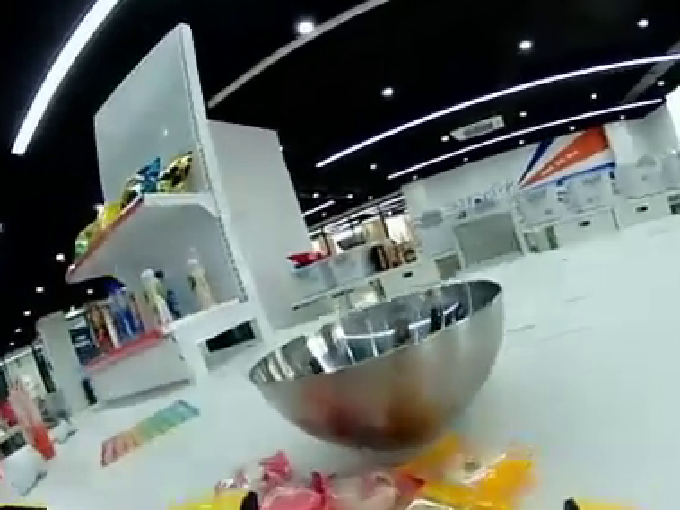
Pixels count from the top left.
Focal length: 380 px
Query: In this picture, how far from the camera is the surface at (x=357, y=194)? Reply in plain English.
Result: Maybe 6.07 metres.
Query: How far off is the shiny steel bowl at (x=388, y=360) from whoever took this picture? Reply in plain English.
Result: Approximately 0.19 metres.
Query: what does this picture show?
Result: a tilted view of a shiny metal bowl on a white surface with colorful pink and yellow packets in front of it, and white shelves of goods in a big room with a black ceiling and strip lights behind.
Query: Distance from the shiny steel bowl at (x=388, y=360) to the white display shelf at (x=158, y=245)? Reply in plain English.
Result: About 1.30 metres.
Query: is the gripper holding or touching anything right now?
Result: can't tell for sure, but there are pink and yellow wrapped items right by its tips
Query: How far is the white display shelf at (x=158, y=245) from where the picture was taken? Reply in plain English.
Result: The depth is 1.28 metres.
